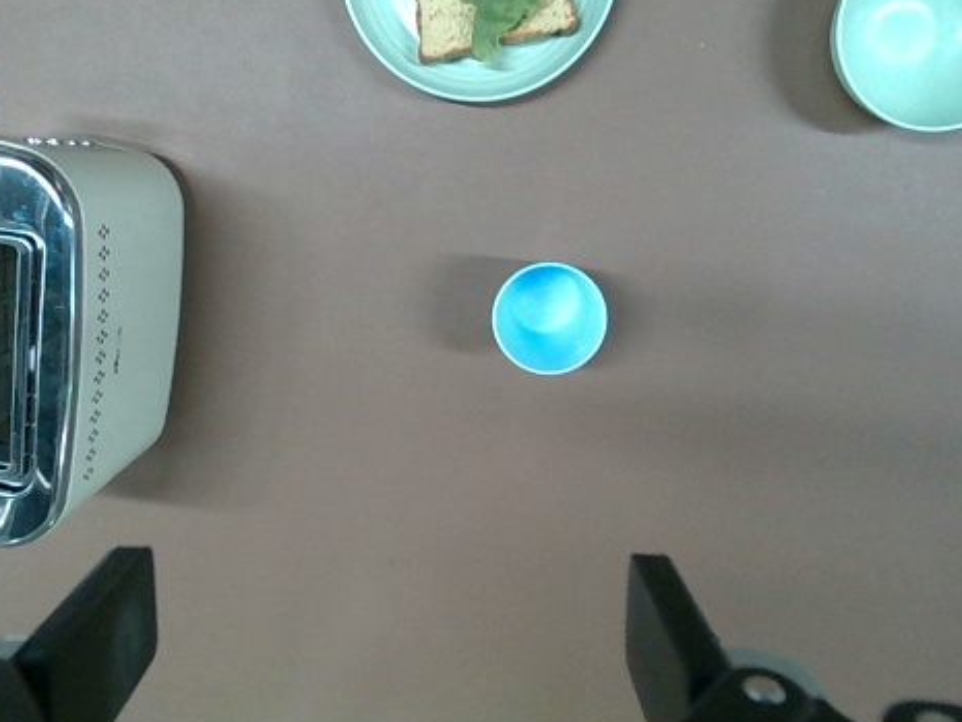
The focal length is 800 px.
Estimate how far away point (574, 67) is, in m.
0.59
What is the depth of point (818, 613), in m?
0.65
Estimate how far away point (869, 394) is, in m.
0.62
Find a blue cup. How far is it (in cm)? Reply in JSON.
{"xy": [549, 311], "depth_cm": 61.9}
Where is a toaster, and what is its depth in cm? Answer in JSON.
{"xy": [48, 238], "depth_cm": 46.0}
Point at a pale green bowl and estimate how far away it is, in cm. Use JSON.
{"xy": [944, 15], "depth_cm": 55.8}
